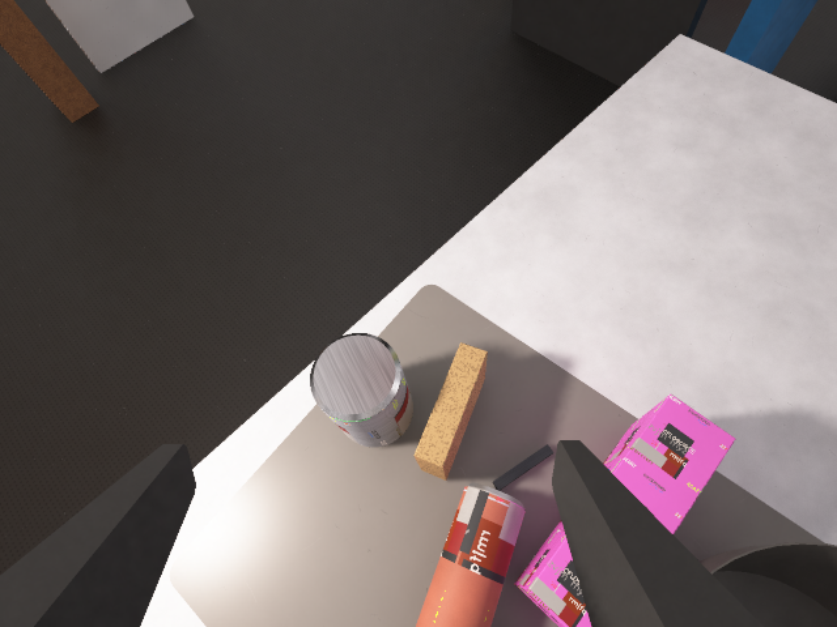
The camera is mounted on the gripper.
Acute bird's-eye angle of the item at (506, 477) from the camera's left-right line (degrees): 32 degrees
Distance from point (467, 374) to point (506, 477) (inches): 4.2 inches
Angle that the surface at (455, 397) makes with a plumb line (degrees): 90 degrees
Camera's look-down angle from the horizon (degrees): 63 degrees
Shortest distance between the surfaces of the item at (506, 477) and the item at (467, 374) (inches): 1.6 inches
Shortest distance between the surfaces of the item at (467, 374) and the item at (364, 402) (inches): 1.0 inches
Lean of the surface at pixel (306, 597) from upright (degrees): 90 degrees
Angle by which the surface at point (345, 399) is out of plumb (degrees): 90 degrees
